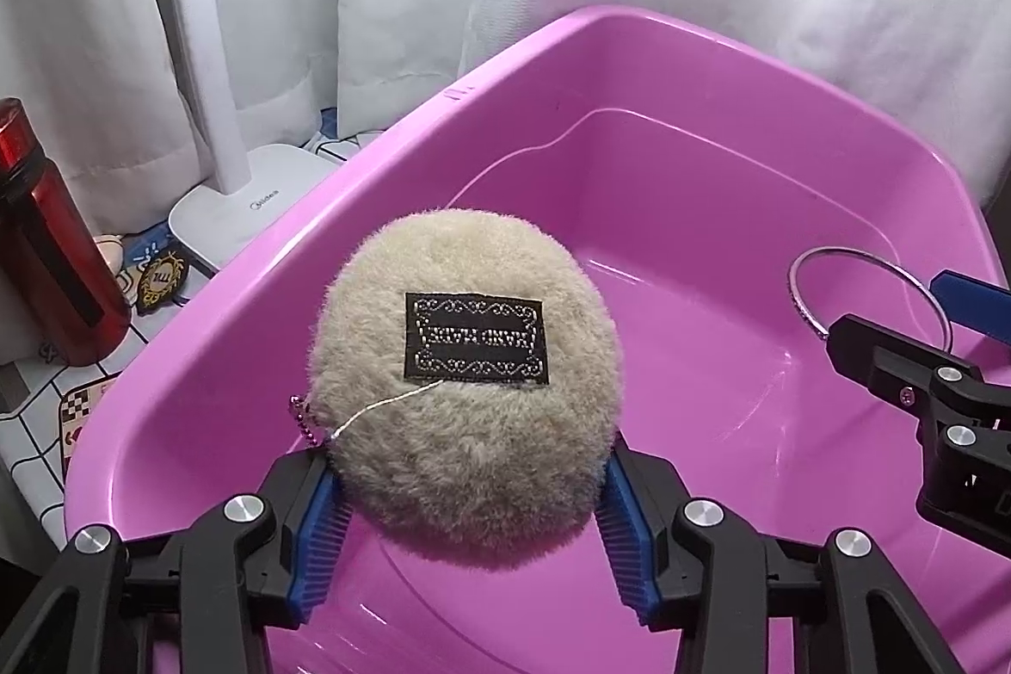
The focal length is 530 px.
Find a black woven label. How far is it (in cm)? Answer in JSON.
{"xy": [477, 339], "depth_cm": 9.3}
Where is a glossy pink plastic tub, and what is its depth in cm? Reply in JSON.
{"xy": [647, 46], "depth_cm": 28.0}
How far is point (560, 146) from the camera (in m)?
0.288
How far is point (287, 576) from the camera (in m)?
0.067
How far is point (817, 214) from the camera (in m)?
0.281
